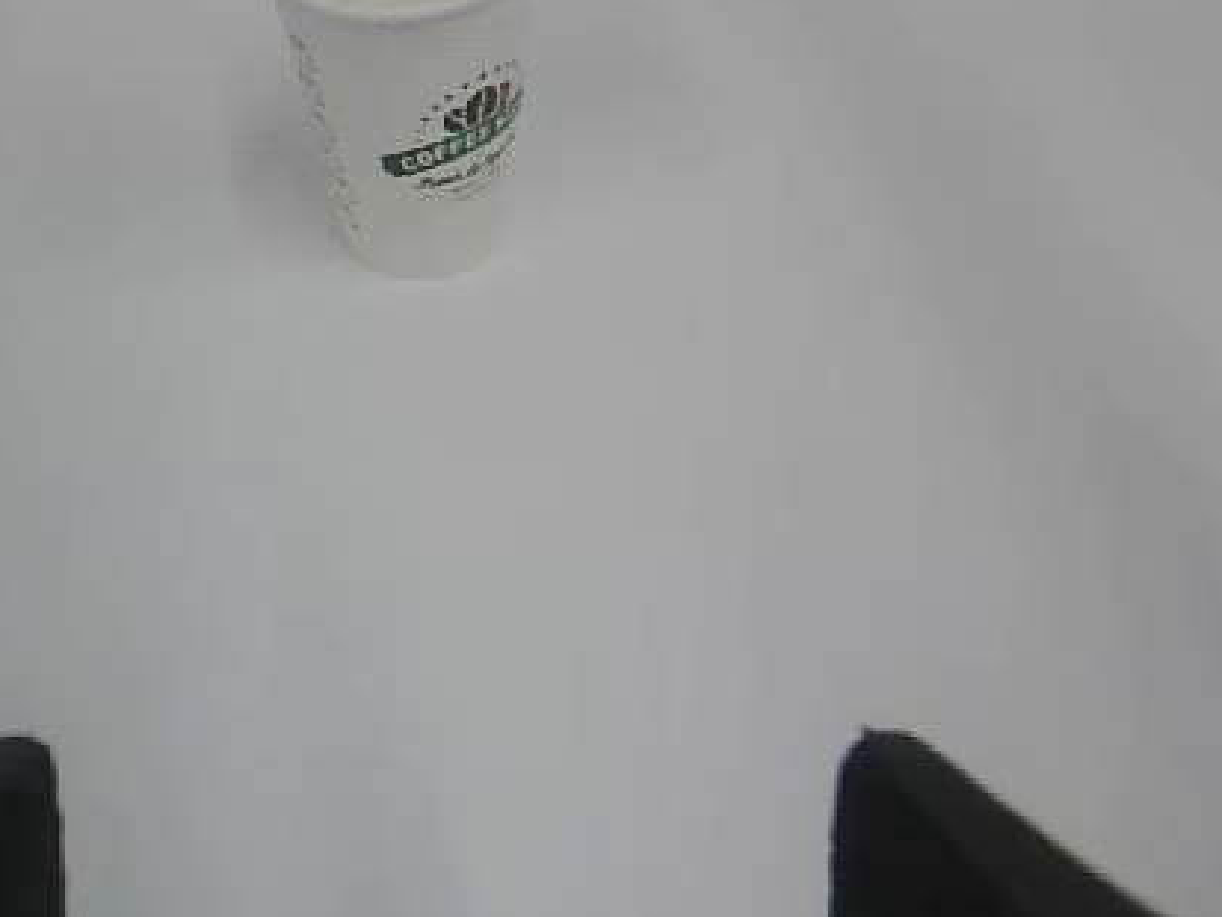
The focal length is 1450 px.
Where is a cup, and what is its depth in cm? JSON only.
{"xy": [406, 48], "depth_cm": 40.6}
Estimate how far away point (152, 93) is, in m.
0.566
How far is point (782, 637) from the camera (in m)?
0.402
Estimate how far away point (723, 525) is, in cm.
42.8
